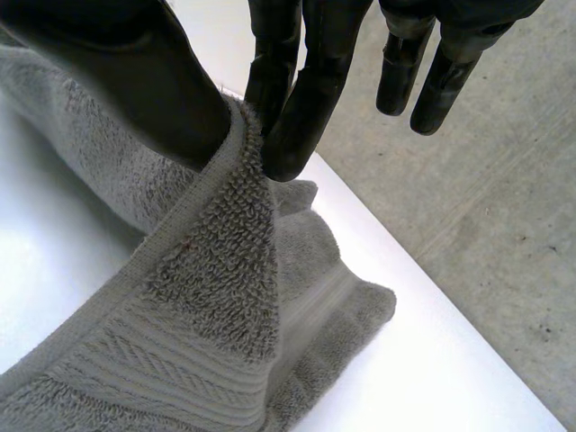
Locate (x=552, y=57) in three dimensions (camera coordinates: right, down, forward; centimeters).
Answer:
(41.6, -24.3, 54.7)

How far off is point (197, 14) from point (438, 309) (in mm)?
746

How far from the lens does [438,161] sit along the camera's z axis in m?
0.654

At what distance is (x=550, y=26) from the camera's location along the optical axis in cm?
55.5

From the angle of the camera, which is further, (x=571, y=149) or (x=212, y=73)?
(x=212, y=73)

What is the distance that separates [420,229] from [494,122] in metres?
0.220

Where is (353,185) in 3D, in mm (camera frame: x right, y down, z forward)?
(151, -60, 786)

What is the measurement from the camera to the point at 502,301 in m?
0.547

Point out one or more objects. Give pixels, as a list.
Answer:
- towel [206,296]

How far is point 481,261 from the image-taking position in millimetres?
577

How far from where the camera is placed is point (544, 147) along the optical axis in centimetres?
53.7

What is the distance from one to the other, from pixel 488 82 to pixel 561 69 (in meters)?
0.101

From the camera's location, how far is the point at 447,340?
0.493 meters

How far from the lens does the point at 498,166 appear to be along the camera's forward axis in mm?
580

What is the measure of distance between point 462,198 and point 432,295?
0.178 meters

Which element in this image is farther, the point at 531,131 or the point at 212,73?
the point at 212,73

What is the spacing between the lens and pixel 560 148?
1.714 feet
